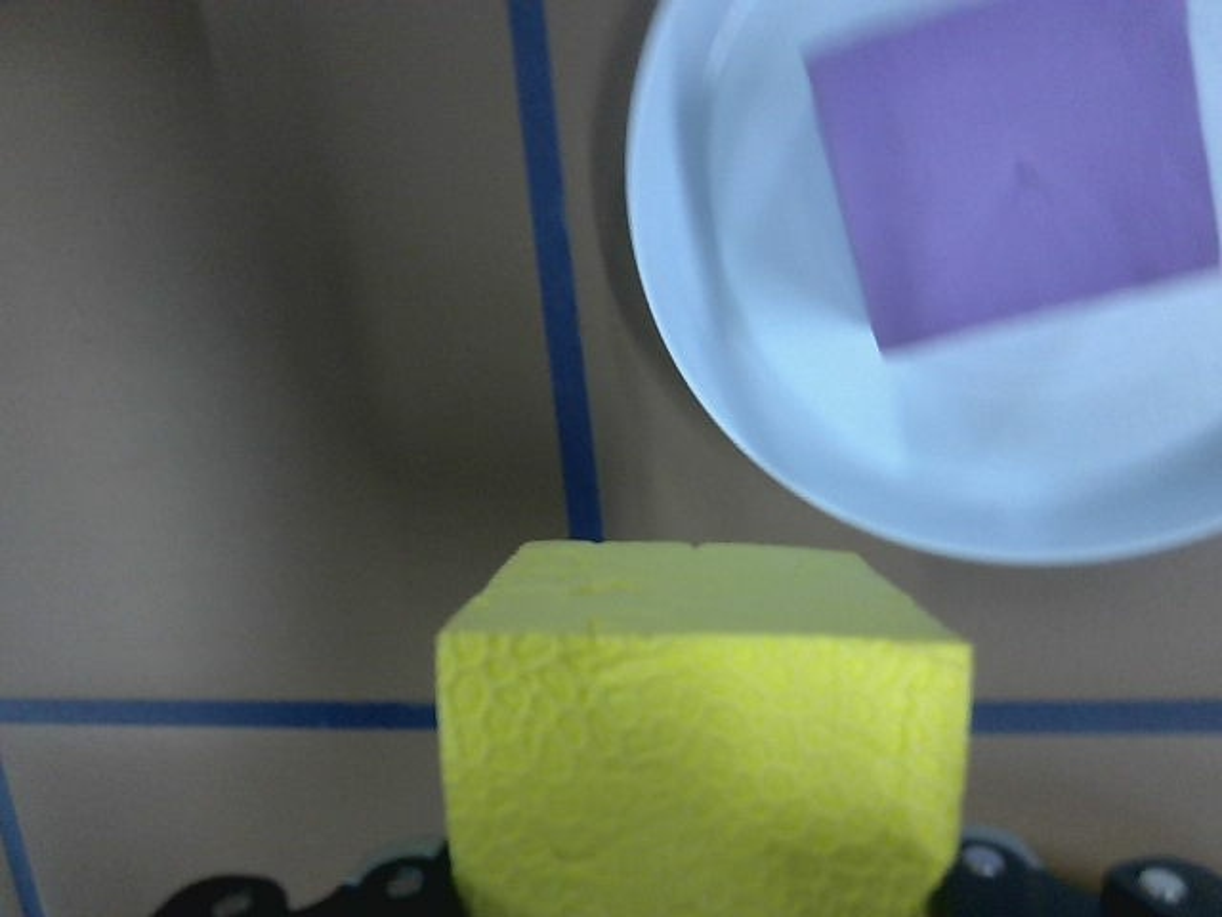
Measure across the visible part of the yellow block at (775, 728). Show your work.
Real size ~ 6.2 cm
Edges: (440, 728), (969, 728)
Apparent size = 969 - 440 = 529 px
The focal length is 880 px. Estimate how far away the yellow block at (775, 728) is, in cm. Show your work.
Depth = focal length * real size / apparent size = 880 * 6.2 / 529 = 10.3 cm
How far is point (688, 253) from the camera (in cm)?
22.6
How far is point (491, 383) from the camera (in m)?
0.251
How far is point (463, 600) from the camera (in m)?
0.267
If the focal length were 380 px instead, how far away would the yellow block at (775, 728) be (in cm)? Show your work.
Depth = focal length * real size / apparent size = 380 * 6.2 / 529 = 4.5 cm
